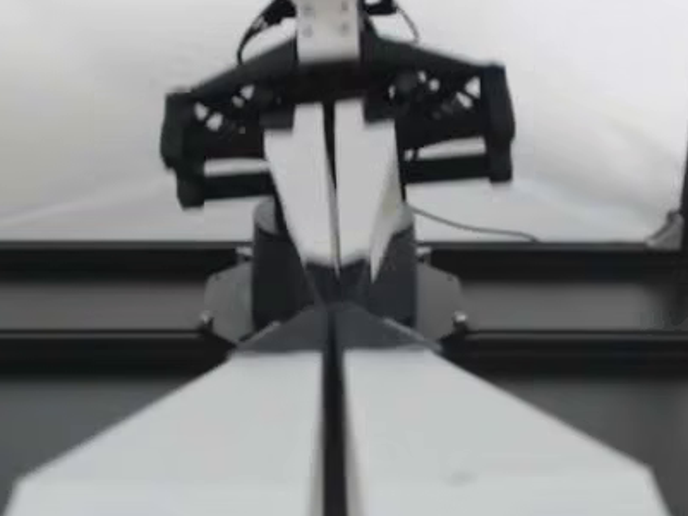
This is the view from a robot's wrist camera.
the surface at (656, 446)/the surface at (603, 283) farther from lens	The surface at (603, 283)
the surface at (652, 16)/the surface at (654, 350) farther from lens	The surface at (652, 16)
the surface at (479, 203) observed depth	95.9 centimeters
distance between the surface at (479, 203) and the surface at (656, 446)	33.6 centimeters
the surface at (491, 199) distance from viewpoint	95.8 centimeters
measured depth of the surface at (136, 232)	96.8 centimeters
